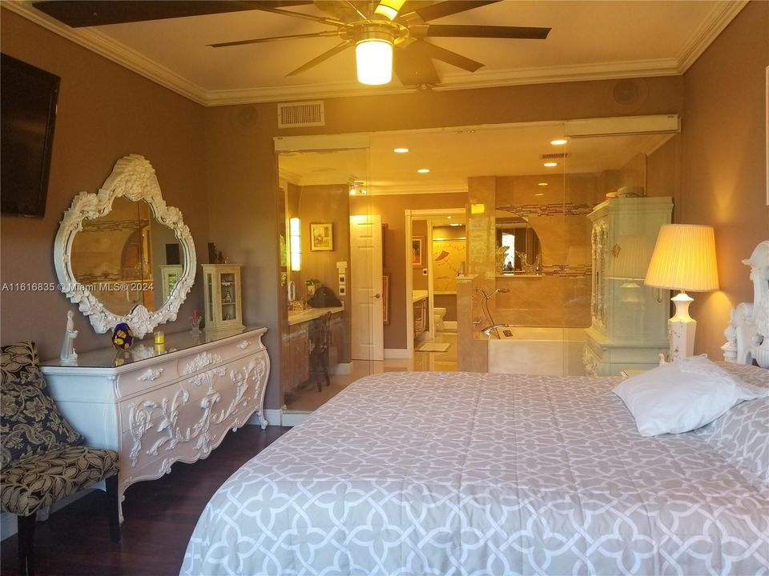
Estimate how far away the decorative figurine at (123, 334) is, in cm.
306.1
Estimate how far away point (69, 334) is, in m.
2.84
